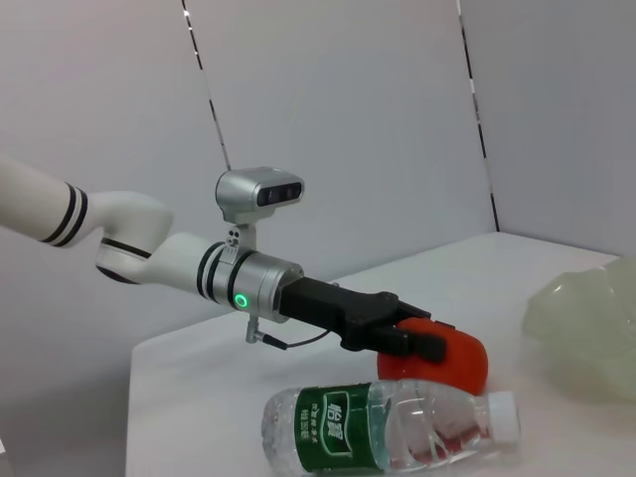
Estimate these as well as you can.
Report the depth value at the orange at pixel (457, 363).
18.0 inches
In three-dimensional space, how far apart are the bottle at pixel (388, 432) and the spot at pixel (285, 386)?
8.5 inches
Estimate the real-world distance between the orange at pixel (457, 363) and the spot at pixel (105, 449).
24.5 inches
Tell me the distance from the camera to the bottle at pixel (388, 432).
15.7 inches
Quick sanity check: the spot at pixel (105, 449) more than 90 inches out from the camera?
no
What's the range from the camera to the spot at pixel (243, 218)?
21.4 inches
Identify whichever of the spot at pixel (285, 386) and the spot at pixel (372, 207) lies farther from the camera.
the spot at pixel (372, 207)
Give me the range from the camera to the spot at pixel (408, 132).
36.9 inches
